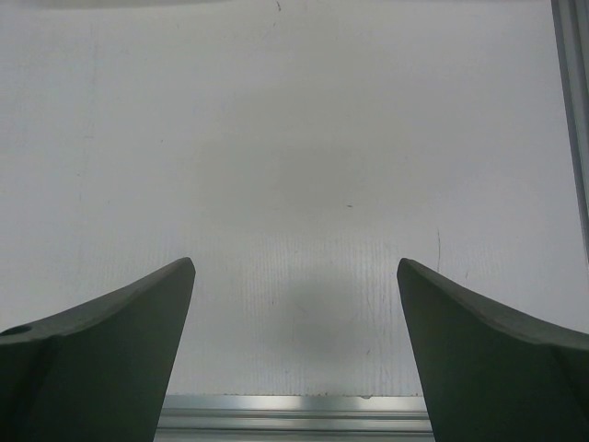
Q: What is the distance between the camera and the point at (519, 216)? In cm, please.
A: Roughly 35.3 cm from the viewpoint.
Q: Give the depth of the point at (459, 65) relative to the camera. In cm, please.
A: 38.4 cm or so.
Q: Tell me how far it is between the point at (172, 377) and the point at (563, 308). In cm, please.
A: Close to 38.5 cm.
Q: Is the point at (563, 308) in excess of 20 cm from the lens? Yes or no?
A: Yes.
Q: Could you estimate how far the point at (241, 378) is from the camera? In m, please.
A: 0.345 m, roughly.
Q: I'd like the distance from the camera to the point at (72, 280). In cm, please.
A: 37.1 cm or so.
